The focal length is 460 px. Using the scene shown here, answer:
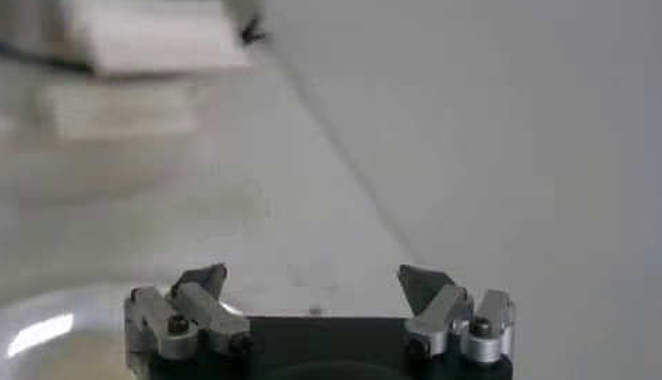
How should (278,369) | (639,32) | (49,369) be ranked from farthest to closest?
1. (639,32)
2. (49,369)
3. (278,369)

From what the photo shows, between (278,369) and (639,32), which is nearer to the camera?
(278,369)

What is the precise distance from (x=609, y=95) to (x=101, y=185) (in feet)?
1.330

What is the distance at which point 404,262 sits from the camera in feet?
1.485

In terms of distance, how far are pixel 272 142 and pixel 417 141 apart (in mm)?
187

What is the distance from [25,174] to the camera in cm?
31.0

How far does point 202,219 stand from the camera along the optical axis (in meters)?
0.368

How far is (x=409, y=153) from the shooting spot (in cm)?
53.2

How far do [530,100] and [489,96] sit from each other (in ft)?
0.138

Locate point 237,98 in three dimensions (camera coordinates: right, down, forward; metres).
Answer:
(-0.094, -0.092, 0.448)

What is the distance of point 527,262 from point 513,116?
139 millimetres

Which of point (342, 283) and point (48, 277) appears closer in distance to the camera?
point (48, 277)

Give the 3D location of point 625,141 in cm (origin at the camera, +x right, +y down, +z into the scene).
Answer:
(22.8, -3.9, 37.2)

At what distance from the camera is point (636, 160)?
368mm

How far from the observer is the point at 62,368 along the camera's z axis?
0.268 m

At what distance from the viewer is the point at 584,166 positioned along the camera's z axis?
0.400m

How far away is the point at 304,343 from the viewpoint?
0.505 ft

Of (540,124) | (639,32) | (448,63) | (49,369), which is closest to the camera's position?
(49,369)

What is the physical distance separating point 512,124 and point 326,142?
0.590 feet

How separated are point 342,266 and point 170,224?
0.509 feet

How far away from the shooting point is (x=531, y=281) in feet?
1.480

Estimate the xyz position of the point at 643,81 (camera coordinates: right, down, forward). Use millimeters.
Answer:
(233, -82, 358)

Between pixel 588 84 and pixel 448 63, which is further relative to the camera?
pixel 448 63
